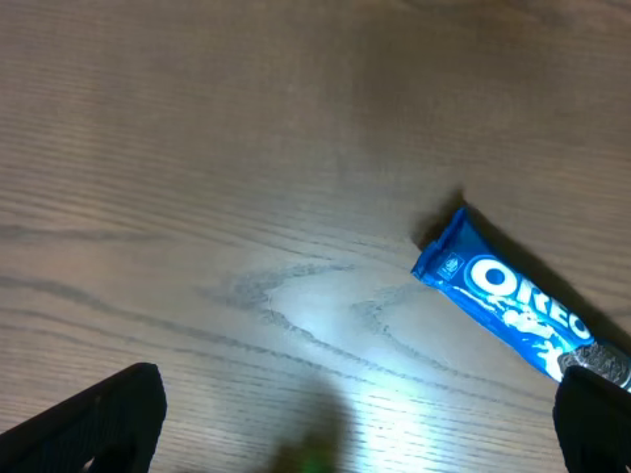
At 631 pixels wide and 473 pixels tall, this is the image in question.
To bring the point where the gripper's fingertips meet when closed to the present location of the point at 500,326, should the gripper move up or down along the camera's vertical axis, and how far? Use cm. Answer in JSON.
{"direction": "down", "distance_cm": 2.4}

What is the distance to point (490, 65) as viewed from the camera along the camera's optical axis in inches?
10.97

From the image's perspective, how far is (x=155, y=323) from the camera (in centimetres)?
33.8

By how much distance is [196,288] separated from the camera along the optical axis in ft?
1.08

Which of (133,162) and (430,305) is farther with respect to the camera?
(133,162)

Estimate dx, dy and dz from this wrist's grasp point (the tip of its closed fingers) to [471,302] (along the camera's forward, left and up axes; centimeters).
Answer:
(17.1, -9.2, -0.9)

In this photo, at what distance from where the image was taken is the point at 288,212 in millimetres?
312

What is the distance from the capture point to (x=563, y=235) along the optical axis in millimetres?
284

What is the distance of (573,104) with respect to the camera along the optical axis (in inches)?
10.75

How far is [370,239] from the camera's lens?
305 mm

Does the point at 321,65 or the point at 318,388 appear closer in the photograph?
the point at 321,65

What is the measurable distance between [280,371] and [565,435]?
10.33 inches

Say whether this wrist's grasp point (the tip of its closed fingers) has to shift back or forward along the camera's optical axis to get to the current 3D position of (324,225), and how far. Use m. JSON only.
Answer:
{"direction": "forward", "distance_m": 0.214}

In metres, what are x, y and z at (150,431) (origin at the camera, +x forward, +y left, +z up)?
(0.099, 0.037, -0.044)

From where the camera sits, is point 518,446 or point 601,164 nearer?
point 601,164

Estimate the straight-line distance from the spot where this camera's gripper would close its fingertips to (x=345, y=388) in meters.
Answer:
0.24

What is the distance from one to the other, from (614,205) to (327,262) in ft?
0.67

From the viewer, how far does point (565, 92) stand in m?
0.27

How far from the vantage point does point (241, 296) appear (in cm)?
32.5

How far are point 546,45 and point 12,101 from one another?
15.05 inches

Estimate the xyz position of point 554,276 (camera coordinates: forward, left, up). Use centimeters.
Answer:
(28.8, -17.0, -2.9)

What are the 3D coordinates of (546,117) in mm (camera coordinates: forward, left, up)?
(277, -157, 81)

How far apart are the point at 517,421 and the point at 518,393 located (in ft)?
0.07

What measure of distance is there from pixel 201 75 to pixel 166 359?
21.4cm

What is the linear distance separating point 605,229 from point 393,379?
18.5 centimetres
